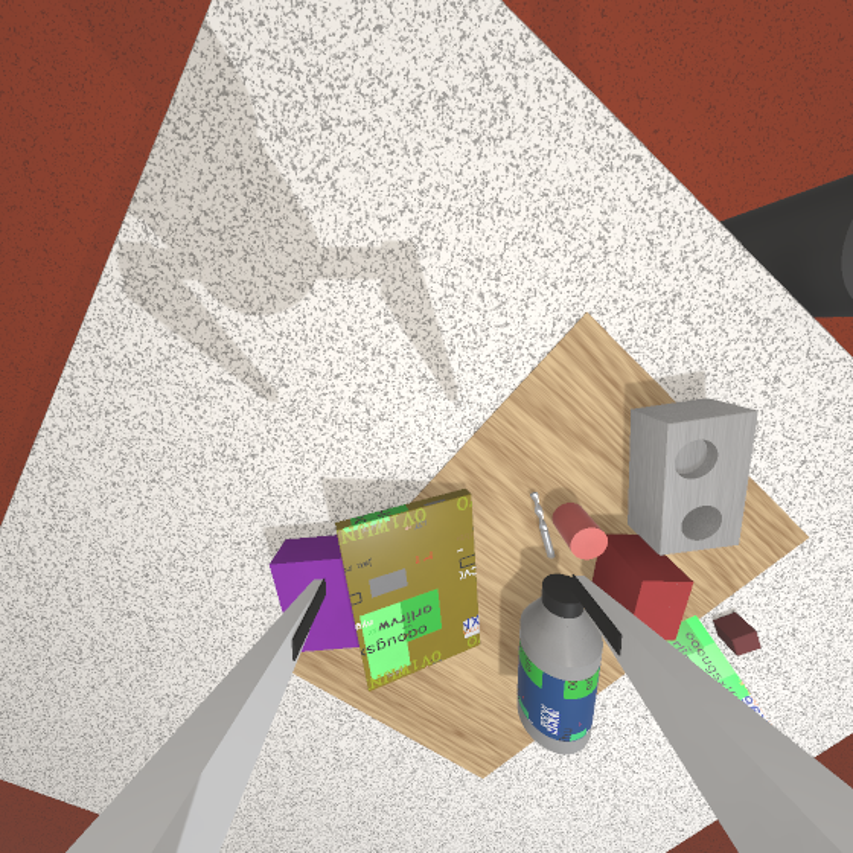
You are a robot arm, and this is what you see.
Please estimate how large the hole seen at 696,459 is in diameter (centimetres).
2.7cm.

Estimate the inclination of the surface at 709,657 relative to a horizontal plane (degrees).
27°.

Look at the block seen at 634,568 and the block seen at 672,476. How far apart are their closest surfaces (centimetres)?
0.9cm.

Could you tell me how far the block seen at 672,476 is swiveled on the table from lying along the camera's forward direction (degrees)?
7°.

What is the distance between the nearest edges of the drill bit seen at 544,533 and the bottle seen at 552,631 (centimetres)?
1.2cm.

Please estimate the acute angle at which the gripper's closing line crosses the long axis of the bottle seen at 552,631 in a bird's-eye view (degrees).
88°.

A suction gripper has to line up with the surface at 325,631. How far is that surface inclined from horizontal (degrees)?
0°.

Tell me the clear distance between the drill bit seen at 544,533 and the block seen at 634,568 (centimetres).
3.7cm.

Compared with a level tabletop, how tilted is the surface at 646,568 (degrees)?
90°.

